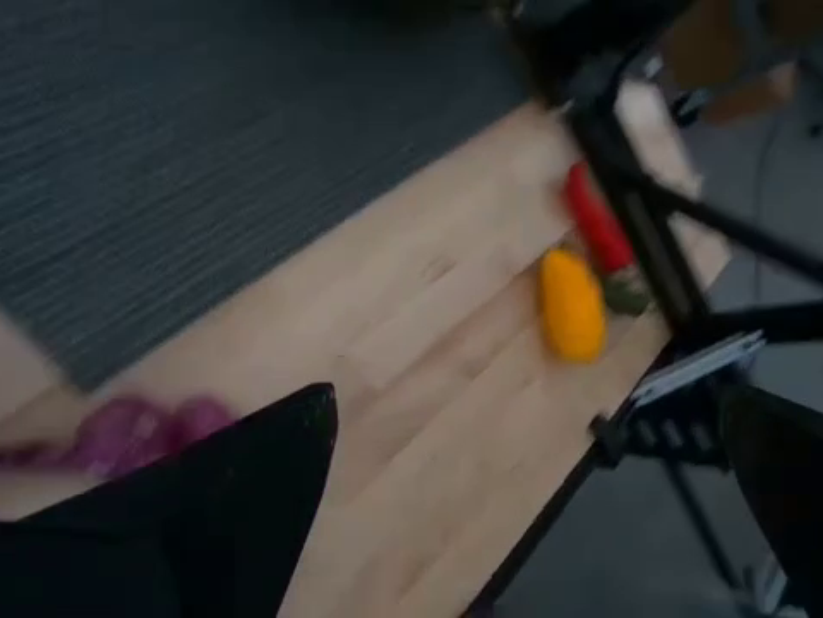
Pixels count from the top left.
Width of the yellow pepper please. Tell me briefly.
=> 0.060 meters, roughly.
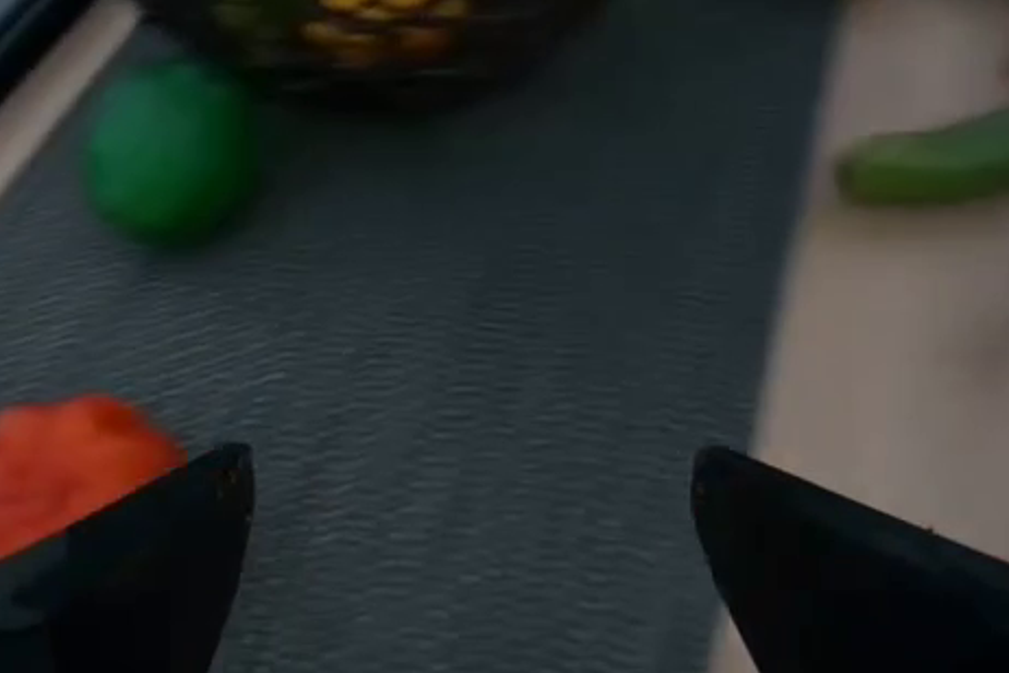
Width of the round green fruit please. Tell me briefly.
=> 0.066 meters, roughly.
